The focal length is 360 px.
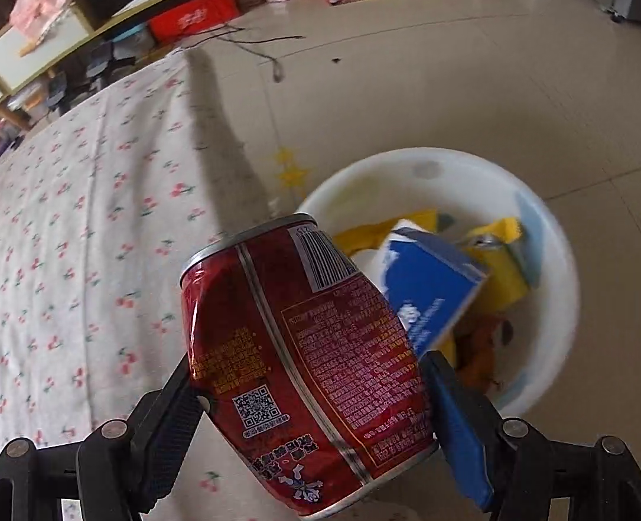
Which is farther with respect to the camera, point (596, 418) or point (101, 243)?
point (596, 418)

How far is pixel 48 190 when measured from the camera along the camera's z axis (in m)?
0.286

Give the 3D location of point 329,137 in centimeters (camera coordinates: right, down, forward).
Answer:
(1.8, -23.5, 66.7)

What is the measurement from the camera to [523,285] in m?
0.232

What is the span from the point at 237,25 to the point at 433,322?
1.113 meters

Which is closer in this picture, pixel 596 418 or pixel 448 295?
pixel 448 295

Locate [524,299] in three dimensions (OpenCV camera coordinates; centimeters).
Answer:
(15.3, 2.9, 24.3)

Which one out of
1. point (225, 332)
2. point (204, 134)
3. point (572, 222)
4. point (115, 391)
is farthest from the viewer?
point (572, 222)

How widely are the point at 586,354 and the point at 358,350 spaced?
0.522 meters

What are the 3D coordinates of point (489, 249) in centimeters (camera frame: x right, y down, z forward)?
(11.6, -0.8, 23.1)

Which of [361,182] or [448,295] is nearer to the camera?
[448,295]

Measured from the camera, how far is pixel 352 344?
10.3cm

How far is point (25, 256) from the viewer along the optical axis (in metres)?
0.259

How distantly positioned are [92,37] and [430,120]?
1.016 meters

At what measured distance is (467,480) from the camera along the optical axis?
0.071 meters

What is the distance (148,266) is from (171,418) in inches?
6.66

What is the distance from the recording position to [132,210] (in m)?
0.251

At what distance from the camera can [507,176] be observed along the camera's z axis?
21.4cm

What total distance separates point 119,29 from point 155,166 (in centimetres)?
101.9

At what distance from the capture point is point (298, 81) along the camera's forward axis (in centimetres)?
75.7

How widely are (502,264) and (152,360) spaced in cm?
24.0

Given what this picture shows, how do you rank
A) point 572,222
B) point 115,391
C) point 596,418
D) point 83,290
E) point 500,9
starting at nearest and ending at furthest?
1. point 115,391
2. point 83,290
3. point 596,418
4. point 572,222
5. point 500,9

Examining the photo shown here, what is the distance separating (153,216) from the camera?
0.247 metres
